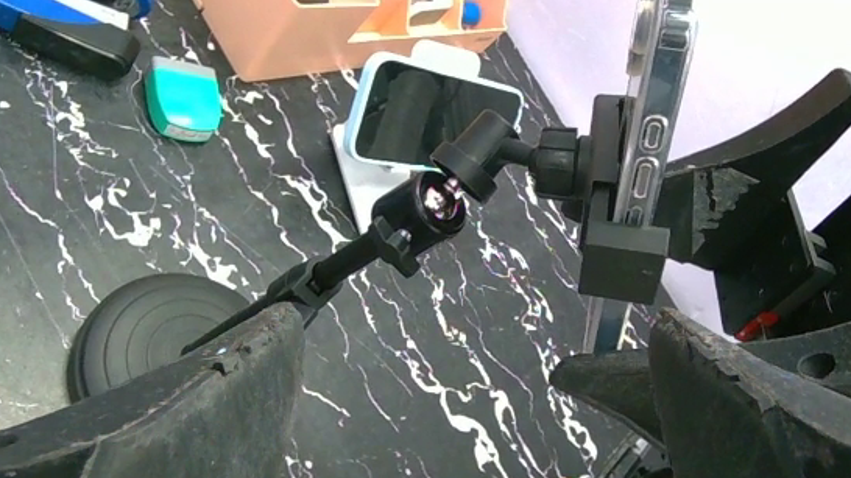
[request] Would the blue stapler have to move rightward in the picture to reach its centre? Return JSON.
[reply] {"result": "yes"}
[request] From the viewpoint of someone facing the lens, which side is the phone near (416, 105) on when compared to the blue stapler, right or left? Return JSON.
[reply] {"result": "left"}
